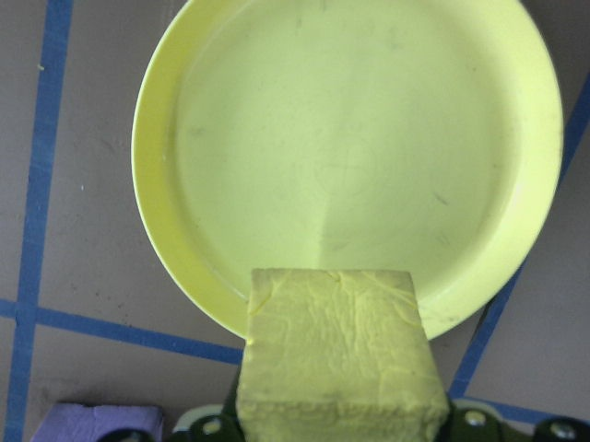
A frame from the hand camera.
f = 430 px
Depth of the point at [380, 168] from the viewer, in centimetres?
20.3
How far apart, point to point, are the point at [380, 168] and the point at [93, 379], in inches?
7.5
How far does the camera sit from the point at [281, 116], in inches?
7.6
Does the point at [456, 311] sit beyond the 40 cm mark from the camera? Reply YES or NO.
NO
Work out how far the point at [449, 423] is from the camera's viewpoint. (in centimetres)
11.8
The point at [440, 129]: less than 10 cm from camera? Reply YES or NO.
NO
